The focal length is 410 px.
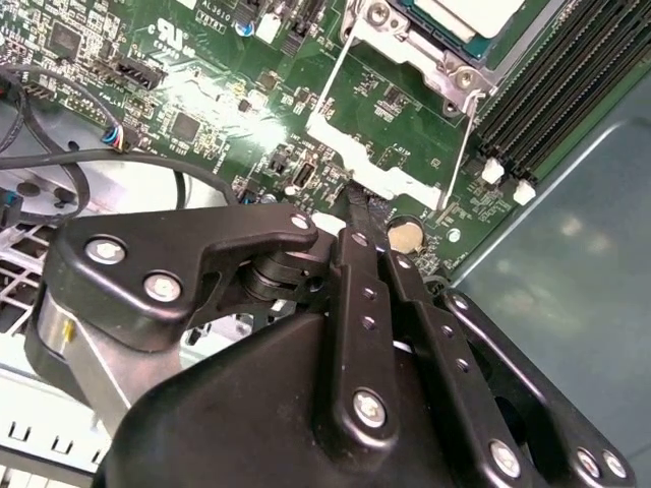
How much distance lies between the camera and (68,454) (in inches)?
7.50

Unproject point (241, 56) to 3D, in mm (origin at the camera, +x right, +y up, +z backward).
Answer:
(-36, 80, -174)

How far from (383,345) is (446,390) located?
0.048 feet

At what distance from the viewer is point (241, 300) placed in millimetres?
107

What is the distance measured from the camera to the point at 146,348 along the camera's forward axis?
69 millimetres

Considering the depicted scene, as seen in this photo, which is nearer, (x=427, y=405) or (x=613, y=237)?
(x=427, y=405)

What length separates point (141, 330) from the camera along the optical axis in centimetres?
6.7

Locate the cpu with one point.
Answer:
(469, 11)

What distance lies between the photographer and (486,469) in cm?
6.2

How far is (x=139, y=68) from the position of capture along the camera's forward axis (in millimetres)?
174

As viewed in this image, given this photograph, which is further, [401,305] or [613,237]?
[613,237]

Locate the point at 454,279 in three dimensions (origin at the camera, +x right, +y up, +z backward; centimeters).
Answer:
(7.4, -2.1, -23.0)

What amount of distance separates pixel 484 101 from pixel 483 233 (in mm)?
72

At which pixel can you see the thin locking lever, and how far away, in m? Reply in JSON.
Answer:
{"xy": [465, 142], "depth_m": 0.190}

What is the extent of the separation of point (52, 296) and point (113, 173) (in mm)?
169

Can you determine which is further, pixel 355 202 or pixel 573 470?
pixel 355 202

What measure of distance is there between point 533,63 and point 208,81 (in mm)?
142

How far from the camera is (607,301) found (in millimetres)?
193

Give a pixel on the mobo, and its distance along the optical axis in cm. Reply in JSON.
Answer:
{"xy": [202, 90], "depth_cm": 18.1}

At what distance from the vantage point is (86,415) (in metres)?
0.18
